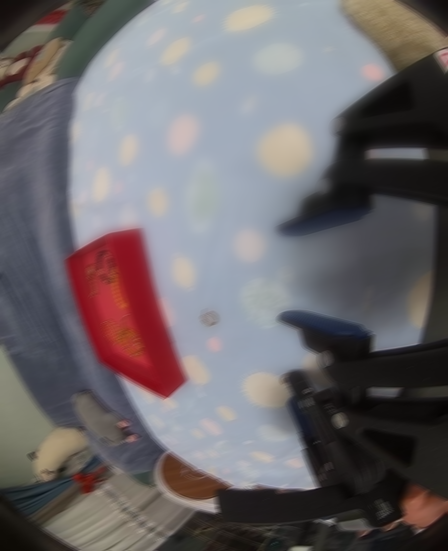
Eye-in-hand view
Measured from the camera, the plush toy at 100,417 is 82.2 cm away.
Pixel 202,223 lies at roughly 20.4 cm from the camera.
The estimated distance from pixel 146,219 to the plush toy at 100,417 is 122.2 cm.
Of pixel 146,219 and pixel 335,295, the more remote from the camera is pixel 146,219.
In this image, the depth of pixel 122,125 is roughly 22.9 cm.
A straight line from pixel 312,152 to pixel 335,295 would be 11.6 cm long.
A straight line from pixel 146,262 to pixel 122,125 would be 21.5 cm long.
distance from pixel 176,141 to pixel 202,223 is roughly 9.9 cm
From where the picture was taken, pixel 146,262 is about 26.1 cm away.
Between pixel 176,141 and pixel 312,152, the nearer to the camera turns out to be pixel 312,152.
